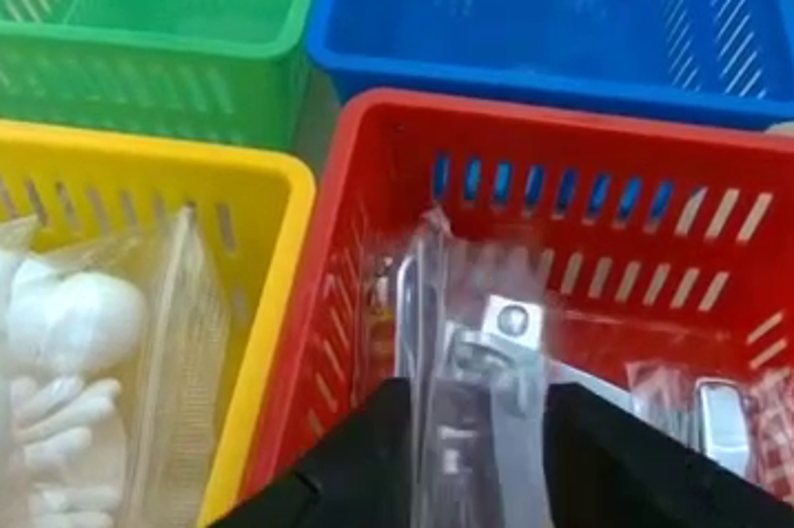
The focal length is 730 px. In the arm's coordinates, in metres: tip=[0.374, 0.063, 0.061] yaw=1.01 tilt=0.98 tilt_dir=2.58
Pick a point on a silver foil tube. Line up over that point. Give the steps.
Silver foil tube: at (473, 404)
Going straight down, the gripper lands at: (460, 492)
Error right in the image: about 0.003 m
Error up in the image: about 0.016 m
Image right, in the arm's axes = (cos(yaw), sin(yaw)) = (cos(1.01), sin(1.01)) = (0.532, 0.847)
Image up, in the arm's axes = (-sin(yaw), cos(yaw)) = (-0.847, 0.532)
Move = error right * image right + error up * image up = 0.003 * (0.532, 0.847) + 0.016 * (-0.847, 0.532) = (-0.012, 0.011) m
Target = tip + move = (0.374, 0.063) + (-0.012, 0.011) = (0.362, 0.074) m
Length of the move = sqrt((-0.012)^2 + 0.011^2) = 0.016 m
Lined up already (within 0.02 m)? 0.016 < 0.02, so yes
